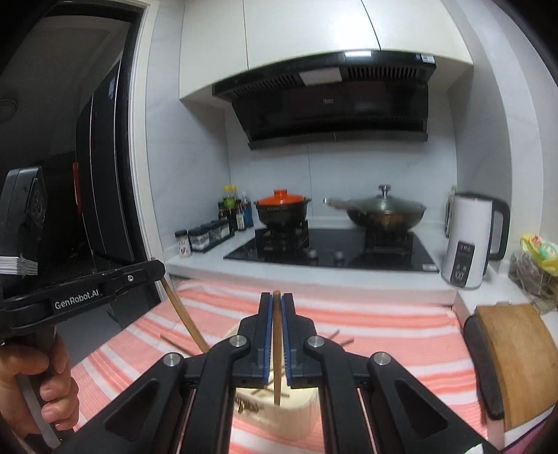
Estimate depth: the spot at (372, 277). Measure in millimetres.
About 555 mm

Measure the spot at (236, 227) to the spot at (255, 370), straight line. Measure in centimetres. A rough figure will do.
About 111 cm

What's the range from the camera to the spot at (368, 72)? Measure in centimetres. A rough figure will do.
About 55 cm

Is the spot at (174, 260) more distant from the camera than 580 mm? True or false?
True

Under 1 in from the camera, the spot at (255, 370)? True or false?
False

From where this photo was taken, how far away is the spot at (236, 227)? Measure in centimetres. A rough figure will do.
About 116 cm

